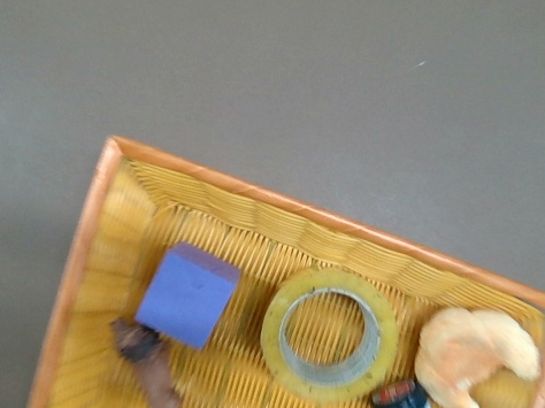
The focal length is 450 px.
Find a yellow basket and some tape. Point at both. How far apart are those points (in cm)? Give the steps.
Yellow basket: pixel (153, 199), depth ≈ 38.8 cm
Tape: pixel (342, 382), depth ≈ 37.0 cm
Difference across the image ≈ 22.4 cm
Depth difference = 38.8 − 37.0 = 1.8 cm
Total distance = √(difference across the image² + depth difference²) = √(22.4² + 1.8²) = 22.5 cm
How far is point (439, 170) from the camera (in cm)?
40.7
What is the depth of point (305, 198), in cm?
40.9
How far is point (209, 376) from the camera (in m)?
0.415
